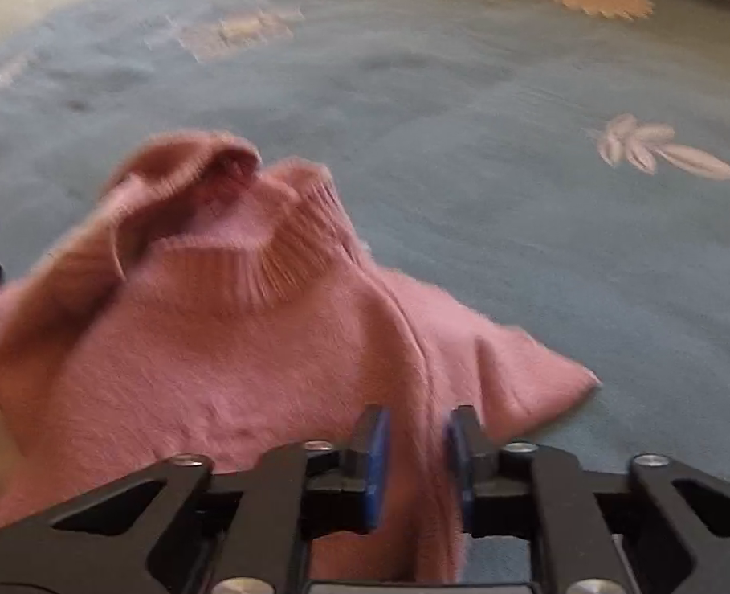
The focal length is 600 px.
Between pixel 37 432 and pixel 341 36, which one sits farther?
pixel 341 36

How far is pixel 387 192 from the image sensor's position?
41.9 centimetres

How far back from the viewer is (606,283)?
32.4cm

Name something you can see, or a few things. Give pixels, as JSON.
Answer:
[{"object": "sweater", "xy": [201, 342]}]

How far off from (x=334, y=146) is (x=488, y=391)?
11.95 inches

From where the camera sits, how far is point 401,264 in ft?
1.19

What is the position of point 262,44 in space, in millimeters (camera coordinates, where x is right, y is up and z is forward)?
(-128, 300, 668)

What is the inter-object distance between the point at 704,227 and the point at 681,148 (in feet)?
0.33

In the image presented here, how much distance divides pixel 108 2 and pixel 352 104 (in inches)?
33.45

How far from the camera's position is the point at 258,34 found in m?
0.70

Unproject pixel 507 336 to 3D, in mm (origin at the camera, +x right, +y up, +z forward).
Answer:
(70, -20, 289)

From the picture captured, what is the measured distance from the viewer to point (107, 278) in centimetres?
17.4

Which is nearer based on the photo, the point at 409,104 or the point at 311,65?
the point at 409,104

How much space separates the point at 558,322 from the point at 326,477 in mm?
240

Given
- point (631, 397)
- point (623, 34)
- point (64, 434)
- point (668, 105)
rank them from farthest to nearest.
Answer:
1. point (623, 34)
2. point (668, 105)
3. point (631, 397)
4. point (64, 434)

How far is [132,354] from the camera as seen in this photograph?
6.59 inches

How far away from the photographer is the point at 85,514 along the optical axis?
75mm

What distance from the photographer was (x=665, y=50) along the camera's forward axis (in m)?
0.55
